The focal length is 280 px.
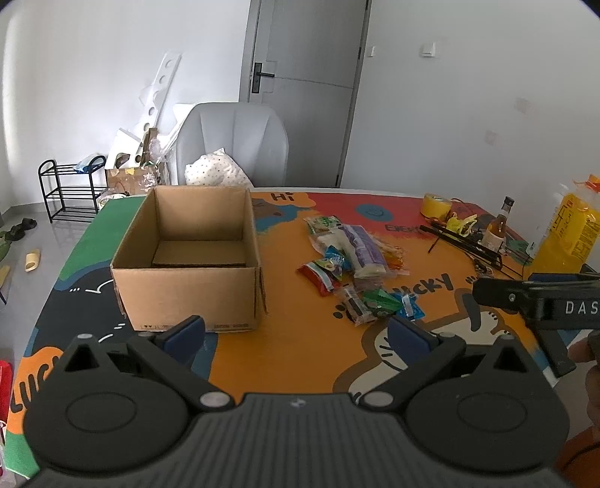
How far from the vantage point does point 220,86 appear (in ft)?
5.545

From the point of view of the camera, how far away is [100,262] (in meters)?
0.384

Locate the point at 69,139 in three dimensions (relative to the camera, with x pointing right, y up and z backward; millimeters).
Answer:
(-1800, 885, -1523)

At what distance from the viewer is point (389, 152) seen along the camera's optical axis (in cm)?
157.4

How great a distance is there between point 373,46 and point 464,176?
1291 millimetres

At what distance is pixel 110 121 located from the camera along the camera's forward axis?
1.567m

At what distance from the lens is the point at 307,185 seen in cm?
229.9

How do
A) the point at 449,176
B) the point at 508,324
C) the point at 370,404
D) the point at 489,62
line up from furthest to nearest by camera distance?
the point at 449,176 > the point at 489,62 > the point at 508,324 > the point at 370,404

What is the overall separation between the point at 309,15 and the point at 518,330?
2178 mm

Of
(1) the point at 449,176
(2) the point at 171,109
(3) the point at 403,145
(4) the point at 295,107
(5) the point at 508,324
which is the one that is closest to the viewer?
(5) the point at 508,324

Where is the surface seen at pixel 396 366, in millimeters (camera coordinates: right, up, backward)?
(122, -140, -305)

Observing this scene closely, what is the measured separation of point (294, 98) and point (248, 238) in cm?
185.9

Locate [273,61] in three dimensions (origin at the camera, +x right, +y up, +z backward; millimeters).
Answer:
(-171, 1355, -1657)

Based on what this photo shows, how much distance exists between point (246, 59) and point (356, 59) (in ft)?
2.742

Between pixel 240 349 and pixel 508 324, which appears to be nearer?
pixel 240 349

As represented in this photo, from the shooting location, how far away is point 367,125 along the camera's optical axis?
1.797 meters

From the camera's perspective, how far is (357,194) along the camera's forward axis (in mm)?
749

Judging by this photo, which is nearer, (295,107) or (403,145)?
(403,145)

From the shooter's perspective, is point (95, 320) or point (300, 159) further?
point (300, 159)

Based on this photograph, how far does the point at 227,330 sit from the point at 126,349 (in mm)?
237

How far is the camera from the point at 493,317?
38.9cm

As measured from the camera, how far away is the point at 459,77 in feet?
2.974

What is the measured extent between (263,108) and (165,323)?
109.4 centimetres
